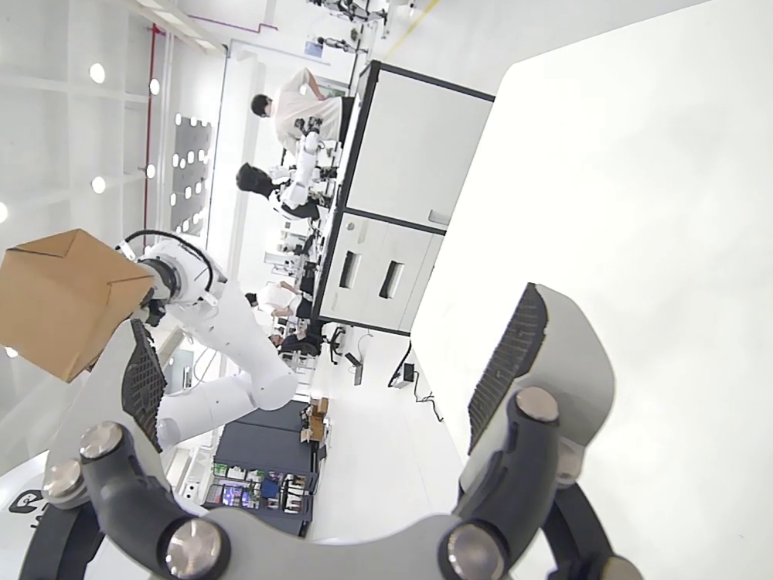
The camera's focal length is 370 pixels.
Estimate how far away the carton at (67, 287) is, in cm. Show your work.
Actual size ~ 11.0 cm
Endpoints: (24, 358), (97, 239)
Size in the image = sqrt((97 - 24)**2 + (358 - 239)**2) = 140 px
Distance from the camera = focal length * actual size / size in the image = 370 * 11.0 / 140 = 29.1 cm
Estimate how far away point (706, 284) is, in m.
0.27
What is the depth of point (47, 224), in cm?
417.8
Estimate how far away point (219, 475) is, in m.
4.76
